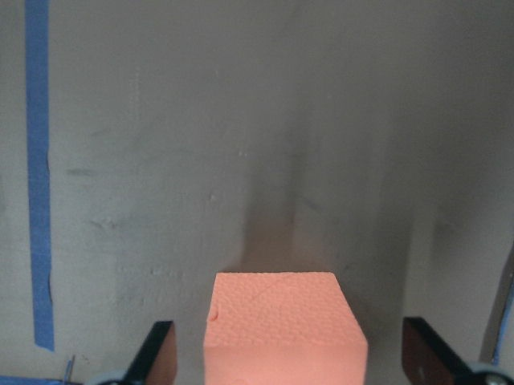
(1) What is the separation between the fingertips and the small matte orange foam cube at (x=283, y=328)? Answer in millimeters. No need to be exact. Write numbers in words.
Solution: twenty-one millimetres
